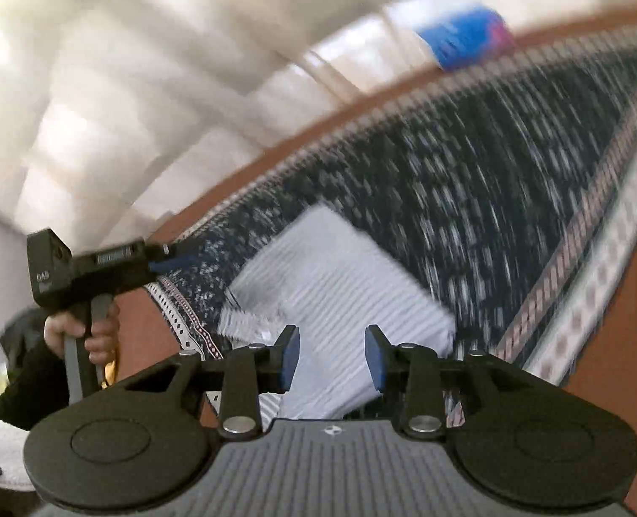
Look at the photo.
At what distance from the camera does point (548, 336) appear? 0.166 m.
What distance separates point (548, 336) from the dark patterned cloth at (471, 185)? 0.156 m.
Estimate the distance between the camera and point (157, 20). 0.360 m.
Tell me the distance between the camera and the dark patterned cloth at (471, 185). 0.264 m.
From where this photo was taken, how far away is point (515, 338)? 0.181 m.
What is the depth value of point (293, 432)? 0.055 m.
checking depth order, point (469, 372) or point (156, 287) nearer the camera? Point (469, 372).
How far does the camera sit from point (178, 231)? 0.702 m.
